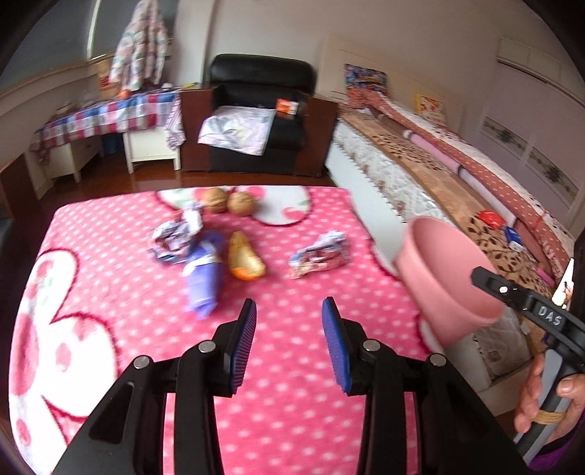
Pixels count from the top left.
From where the picture was taken, the purple wrapper @ [205, 277] is about 0.192 m away.
The Euclidean distance from the purple wrapper @ [205, 277] to the black armchair @ [262, 71] measures 1.730 m.
Measured from the camera, the black armchair @ [262, 71] is 1.283 m away.
The distance from the camera to the bin @ [449, 277] comes out to 0.380 m.
Out of the pink dotted blanket @ [292, 402] and the orange-yellow scrap @ [245, 259], closest to the camera is the pink dotted blanket.
In this image, pixel [154, 141] is behind the crumpled wrapper @ [318, 251] by roughly 0.844 m.
Seen from the camera, the bed @ [438, 182] lies at a depth of 0.607 m.
